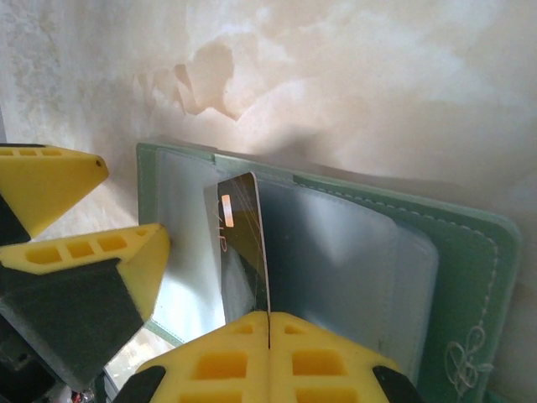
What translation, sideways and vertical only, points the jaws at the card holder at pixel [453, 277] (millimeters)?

right 42 mm, up 25 mm

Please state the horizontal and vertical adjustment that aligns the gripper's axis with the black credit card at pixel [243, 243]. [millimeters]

left 9 mm, up 14 mm

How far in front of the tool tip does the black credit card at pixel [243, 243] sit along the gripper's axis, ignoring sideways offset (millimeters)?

approximately 23 mm

